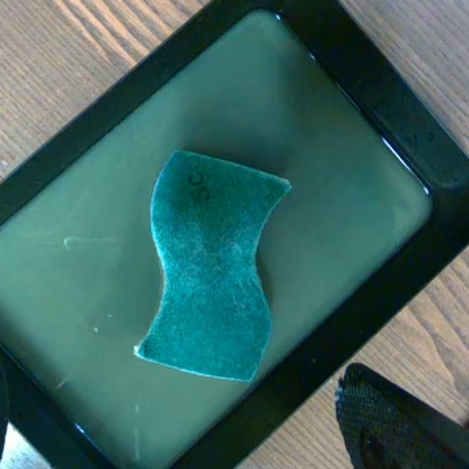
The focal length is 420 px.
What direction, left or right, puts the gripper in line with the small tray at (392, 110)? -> Right
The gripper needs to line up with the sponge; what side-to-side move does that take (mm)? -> Right by 20mm
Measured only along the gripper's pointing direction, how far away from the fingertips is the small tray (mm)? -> 180mm
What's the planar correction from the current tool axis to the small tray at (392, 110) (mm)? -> Right by 127mm, up by 30mm
